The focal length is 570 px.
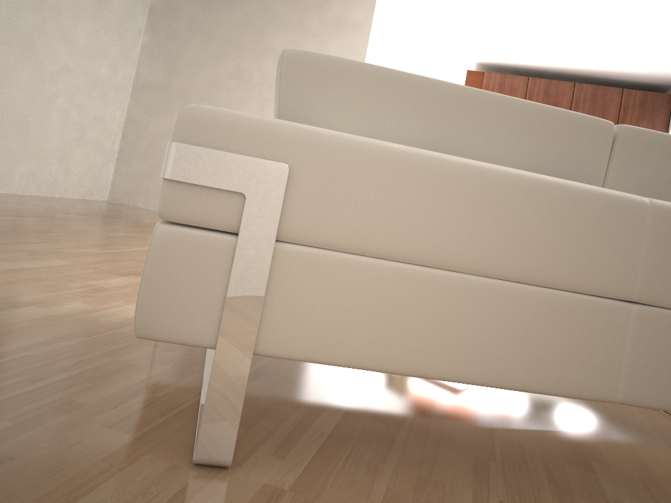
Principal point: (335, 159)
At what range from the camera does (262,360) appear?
154cm

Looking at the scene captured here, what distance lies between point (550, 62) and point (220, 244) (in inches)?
297

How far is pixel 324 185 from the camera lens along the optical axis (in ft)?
3.18

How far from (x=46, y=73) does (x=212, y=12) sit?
1.80 metres

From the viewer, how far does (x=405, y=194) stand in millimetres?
995

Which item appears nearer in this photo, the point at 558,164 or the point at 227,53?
the point at 558,164

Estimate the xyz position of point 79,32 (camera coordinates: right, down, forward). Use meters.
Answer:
(-2.37, -1.18, 5.32)

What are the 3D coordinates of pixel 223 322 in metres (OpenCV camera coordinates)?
(-0.18, 0.26, 0.93)

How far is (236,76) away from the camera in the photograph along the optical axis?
233 inches

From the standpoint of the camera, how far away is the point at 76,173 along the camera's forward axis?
5.60 m

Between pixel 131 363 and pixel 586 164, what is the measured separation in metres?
1.11

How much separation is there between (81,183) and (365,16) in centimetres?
326

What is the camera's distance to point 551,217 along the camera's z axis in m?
1.04

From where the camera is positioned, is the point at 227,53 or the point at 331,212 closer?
the point at 331,212

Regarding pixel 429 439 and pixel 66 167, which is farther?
pixel 66 167

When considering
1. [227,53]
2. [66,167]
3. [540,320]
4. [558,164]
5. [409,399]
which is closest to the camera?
[540,320]

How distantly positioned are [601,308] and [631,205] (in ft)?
0.66

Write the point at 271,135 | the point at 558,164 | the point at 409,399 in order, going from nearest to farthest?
the point at 271,135, the point at 558,164, the point at 409,399

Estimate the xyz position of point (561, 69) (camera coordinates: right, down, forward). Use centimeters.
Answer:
(311, -124, 789)

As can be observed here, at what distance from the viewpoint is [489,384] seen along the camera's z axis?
1012 mm

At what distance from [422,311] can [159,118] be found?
5513 millimetres

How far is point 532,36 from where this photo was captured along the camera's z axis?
22.3ft

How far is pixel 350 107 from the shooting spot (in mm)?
1130
